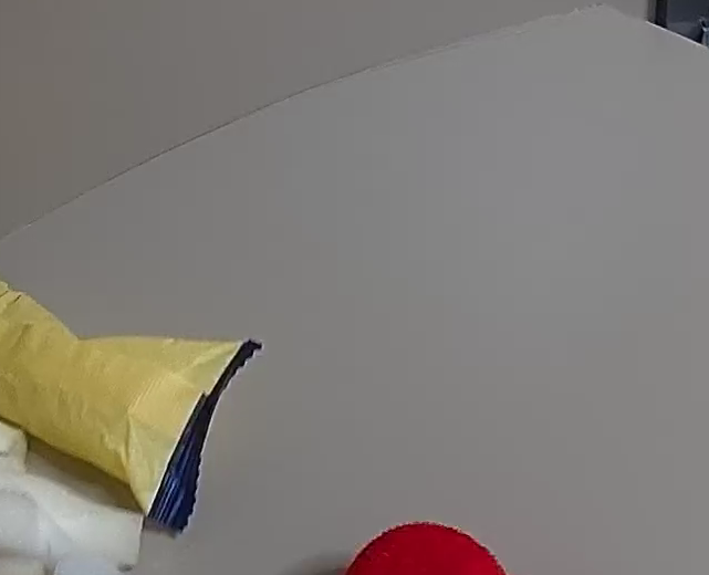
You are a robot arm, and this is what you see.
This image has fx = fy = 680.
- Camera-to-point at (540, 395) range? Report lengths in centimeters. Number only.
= 15.5
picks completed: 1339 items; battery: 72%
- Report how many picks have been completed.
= 1339 items
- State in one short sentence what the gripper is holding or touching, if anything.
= No gripper fingers can be clearly made out, so nothing can be seen being held.
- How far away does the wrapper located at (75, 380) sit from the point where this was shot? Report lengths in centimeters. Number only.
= 15.7
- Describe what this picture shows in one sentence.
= A plain grey surface with a curved edge has a crinkled yellow packet with a dark blue end at the left, a lumpy white item beside it, and the rounded top of something red at the bottom.
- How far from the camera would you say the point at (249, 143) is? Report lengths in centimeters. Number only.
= 28.1
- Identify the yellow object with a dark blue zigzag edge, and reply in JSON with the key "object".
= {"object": "snack-style packet or wrapper"}
